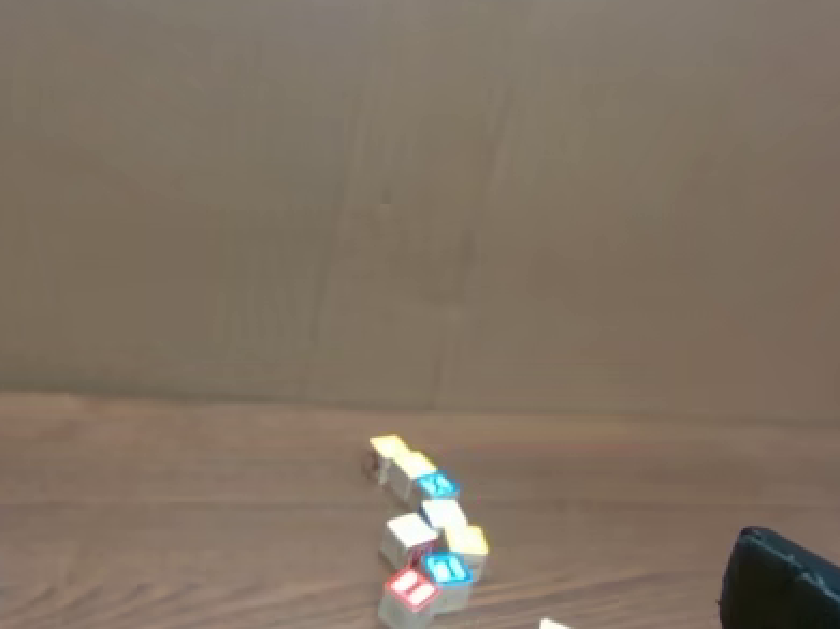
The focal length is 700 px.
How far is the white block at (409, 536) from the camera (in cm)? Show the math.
Actual size ≈ 4.2 cm
Opposite edges: (383, 556), (426, 524)
Apparent size = sqrt((426 - 383)^2 + (556 - 524)^2) = 54 px
Distance = focal length * actual size / apparent size = 700 * 4.2 / 54 = 54.4 cm
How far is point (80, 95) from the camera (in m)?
0.588
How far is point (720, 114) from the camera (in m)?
0.709
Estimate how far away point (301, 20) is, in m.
0.595
